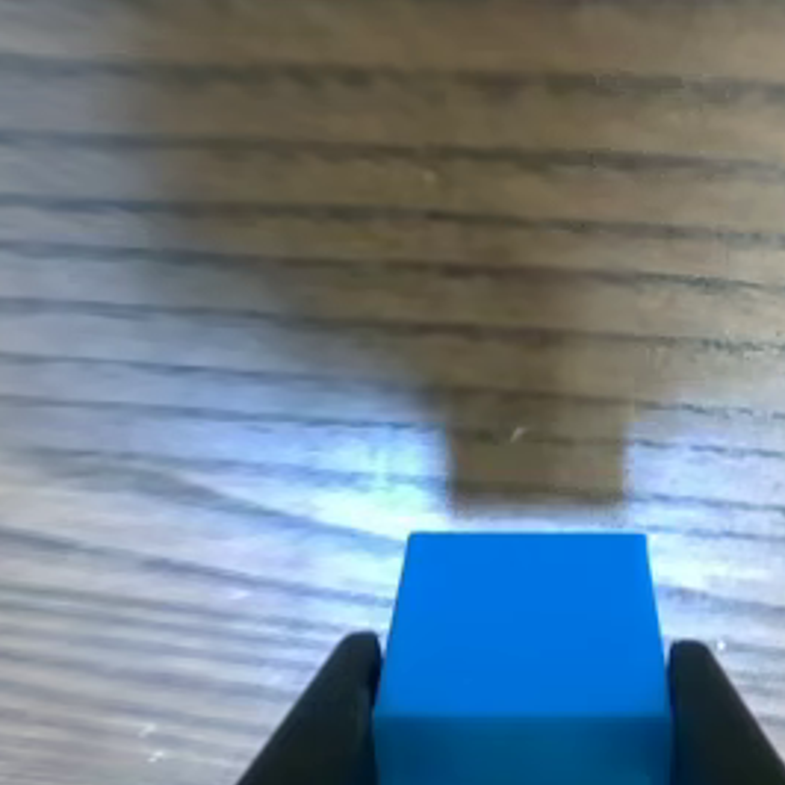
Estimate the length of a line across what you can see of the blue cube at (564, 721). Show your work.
Physical size ≈ 2.4 cm
Edges: (376, 721), (668, 721)
Apparent size = 668 - 376 = 292 px
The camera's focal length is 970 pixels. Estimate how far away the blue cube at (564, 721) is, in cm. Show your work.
Depth = focal length * physical size / apparent size = 970 * 2.4 / 292 = 8.0 cm
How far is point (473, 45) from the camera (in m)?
0.11
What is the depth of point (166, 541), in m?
0.14
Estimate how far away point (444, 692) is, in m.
0.08
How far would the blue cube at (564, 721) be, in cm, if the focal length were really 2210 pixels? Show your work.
Depth = focal length * physical size / apparent size = 2210 * 2.4 / 292 = 18.2 cm
